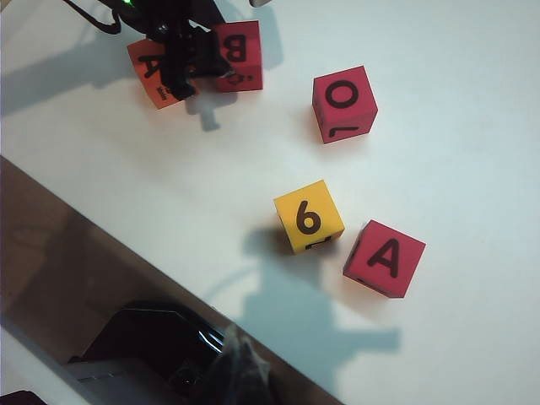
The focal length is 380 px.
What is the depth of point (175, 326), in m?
1.007
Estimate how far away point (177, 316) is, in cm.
101.1
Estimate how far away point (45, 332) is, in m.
1.137
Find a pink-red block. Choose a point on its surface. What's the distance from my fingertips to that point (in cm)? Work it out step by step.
Where the fingertips would meet: pixel (238, 350), depth ≈ 9.6 cm
Pink-red block: pixel (383, 261), depth ≈ 33.0 cm
Ahead = object depth - fingertip depth = 33.0 - 9.6 = 23.4 cm
Right of the fingertips ≈ 10.2 cm
Down from the fingertips ≈ 1.4 cm
Total distance = √(ahead² + right² + down²) = √(23.4² + 10.2² + 1.4²) = 25.6 cm
